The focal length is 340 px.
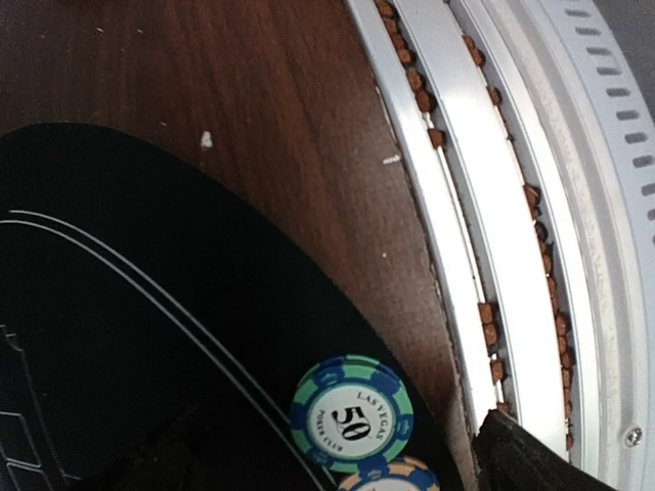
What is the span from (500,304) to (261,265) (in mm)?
83

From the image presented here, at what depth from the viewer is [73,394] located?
0.117 m

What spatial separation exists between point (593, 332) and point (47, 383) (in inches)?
9.53

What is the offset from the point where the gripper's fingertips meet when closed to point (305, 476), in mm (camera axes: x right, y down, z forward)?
(-13, 29, 17)

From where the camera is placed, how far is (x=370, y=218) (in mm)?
114

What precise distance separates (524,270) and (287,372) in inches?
3.55

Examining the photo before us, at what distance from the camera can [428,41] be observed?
113 millimetres

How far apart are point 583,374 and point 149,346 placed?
169mm

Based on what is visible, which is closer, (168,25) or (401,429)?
(401,429)

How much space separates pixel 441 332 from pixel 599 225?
0.077 metres

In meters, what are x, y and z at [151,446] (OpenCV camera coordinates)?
(-0.045, 0.047, 0.067)

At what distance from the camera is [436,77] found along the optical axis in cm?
11.3

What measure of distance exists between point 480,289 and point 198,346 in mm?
101

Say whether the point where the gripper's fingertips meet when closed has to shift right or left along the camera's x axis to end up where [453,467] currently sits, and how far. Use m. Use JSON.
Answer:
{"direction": "right", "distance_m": 0.043}

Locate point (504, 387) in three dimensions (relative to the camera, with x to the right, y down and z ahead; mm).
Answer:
(62, 48, 111)

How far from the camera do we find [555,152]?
0.357 ft

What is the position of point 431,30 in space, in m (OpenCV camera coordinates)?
(0.038, -0.090, 0.113)

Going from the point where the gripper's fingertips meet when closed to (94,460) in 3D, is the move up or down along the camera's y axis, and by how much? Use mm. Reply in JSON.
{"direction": "down", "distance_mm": 45}

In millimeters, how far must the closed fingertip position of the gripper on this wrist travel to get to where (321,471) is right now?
32

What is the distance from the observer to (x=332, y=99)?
11.5cm

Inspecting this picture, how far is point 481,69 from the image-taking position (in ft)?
0.373

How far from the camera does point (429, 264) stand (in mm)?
112

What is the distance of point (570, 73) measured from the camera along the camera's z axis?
4.27 inches
